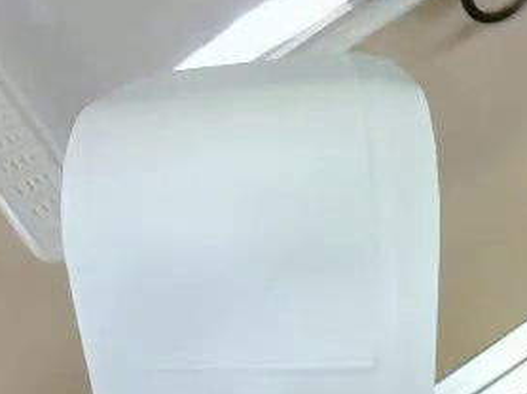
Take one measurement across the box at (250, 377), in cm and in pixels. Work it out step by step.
Physical size ≈ 4.6 cm
Edge pixels: (90, 377), (435, 377)
Apparent size = 435 - 90 = 345 px
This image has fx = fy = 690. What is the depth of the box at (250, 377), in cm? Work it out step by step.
Distance from the camera = focal length × physical size / apparent size = 690 × 4.6 / 345 = 9.2 cm
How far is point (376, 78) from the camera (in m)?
0.082
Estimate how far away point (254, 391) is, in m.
0.090
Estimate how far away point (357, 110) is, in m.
0.079
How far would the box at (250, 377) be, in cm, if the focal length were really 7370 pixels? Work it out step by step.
Distance from the camera = focal length × physical size / apparent size = 7370 × 4.6 / 345 = 98.3 cm
